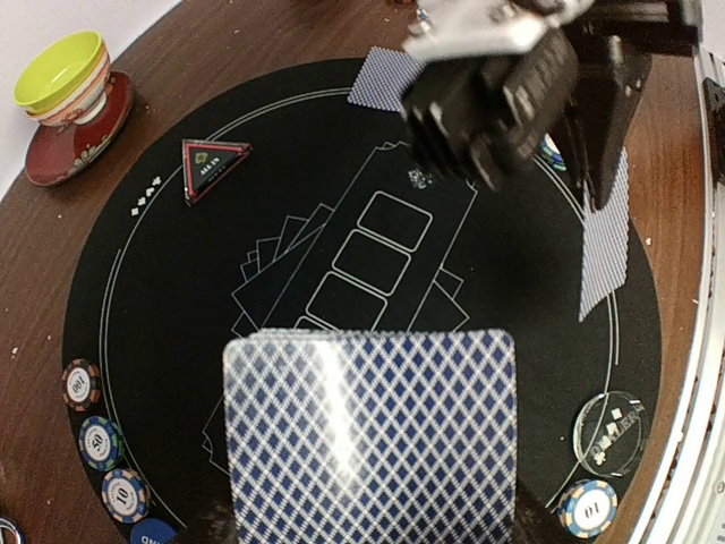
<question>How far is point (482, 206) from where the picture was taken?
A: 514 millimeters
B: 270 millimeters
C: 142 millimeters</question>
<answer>B: 270 millimeters</answer>
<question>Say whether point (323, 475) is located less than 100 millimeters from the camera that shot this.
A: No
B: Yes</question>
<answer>B: Yes</answer>
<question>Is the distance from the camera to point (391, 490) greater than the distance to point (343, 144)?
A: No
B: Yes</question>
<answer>A: No</answer>
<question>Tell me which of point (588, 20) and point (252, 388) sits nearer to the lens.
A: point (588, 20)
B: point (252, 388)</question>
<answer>B: point (252, 388)</answer>
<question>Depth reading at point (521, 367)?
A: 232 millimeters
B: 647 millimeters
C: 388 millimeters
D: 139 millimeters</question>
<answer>A: 232 millimeters</answer>
